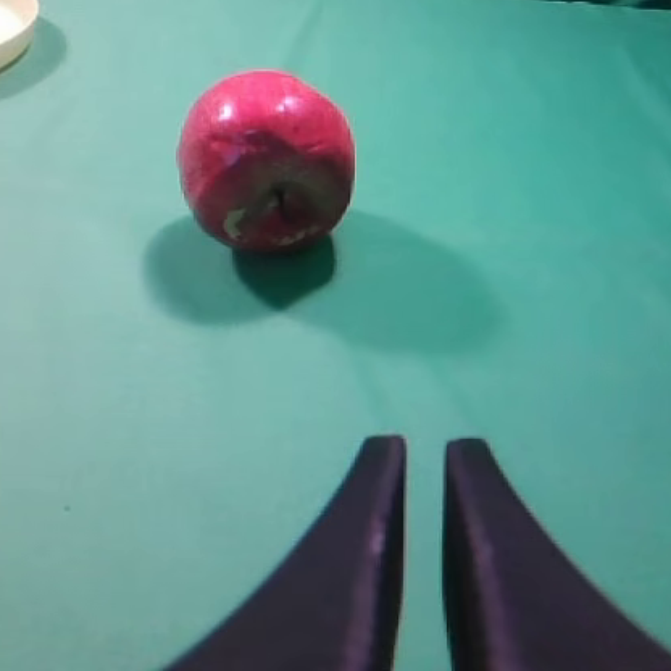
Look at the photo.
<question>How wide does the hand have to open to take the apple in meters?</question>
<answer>Around 0.075 m</answer>
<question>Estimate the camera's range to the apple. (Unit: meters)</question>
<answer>Around 0.324 m</answer>
